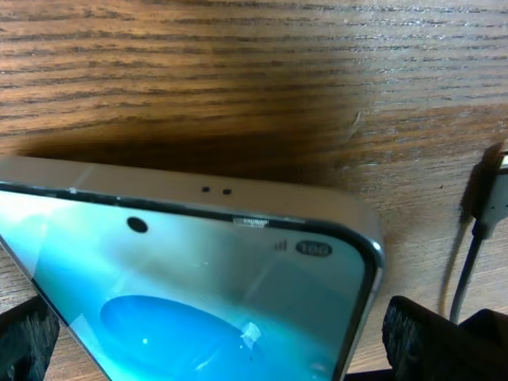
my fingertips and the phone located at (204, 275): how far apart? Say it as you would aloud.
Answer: Three centimetres
